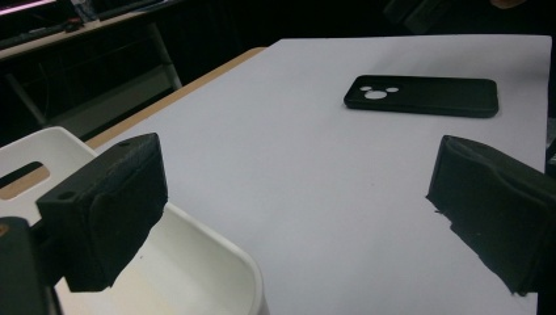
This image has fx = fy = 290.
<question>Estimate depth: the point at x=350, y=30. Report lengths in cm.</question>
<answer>123.1</answer>
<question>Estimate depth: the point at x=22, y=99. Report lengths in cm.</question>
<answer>130.5</answer>
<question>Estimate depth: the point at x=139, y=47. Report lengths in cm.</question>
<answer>184.9</answer>
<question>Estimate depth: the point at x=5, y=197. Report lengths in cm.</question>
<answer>39.7</answer>
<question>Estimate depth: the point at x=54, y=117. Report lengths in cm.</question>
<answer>149.4</answer>
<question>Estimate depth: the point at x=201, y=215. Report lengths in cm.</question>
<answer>26.7</answer>
